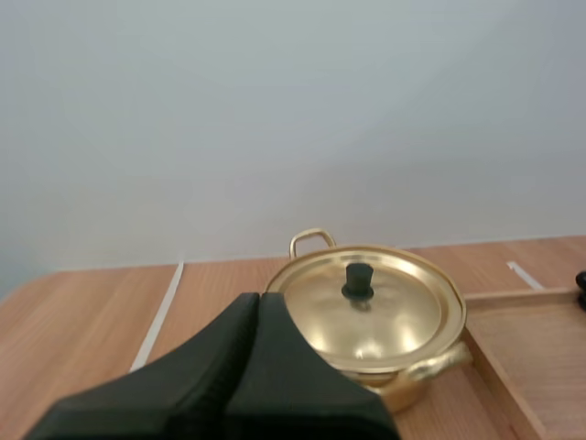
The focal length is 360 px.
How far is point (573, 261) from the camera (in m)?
0.468
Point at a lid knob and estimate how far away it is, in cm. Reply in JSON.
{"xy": [357, 289], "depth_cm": 29.9}
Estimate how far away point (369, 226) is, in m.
0.512
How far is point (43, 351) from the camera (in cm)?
37.2
